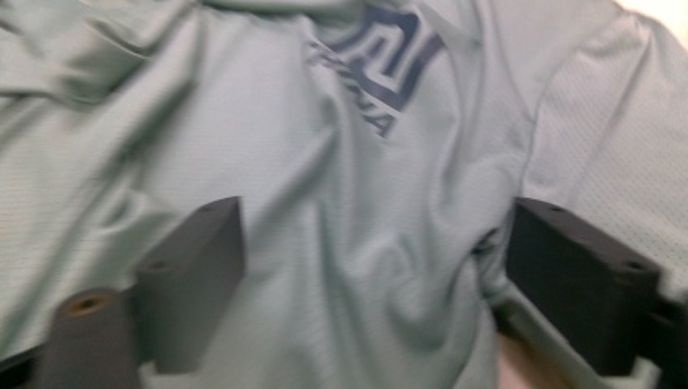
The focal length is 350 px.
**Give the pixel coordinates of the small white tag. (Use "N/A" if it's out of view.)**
N/A

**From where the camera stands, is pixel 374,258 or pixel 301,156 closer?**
Pixel 374,258

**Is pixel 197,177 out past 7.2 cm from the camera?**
Yes

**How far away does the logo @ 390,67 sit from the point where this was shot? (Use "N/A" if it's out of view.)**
19.6 cm

